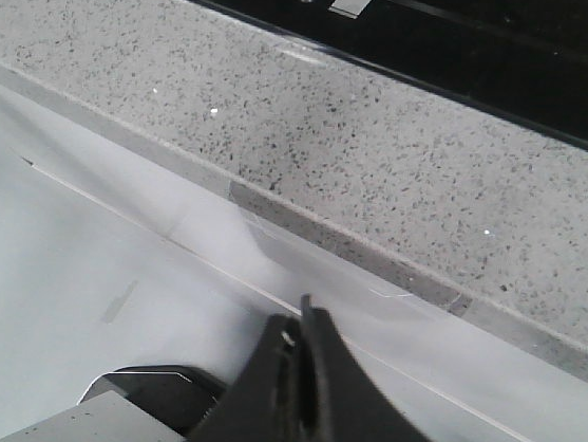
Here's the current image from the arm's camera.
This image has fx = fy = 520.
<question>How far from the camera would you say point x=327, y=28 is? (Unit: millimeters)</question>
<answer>The camera is 275 mm from point x=327, y=28.</answer>
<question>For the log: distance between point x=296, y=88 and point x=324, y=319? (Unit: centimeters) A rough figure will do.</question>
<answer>Straight line: 19 cm.</answer>
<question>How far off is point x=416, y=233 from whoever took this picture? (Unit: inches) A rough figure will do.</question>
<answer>It's about 9 in away.</answer>
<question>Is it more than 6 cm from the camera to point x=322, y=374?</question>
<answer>yes</answer>
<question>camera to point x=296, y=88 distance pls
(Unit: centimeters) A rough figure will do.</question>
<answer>It's 27 cm away.</answer>
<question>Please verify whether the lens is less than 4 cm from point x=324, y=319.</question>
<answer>no</answer>
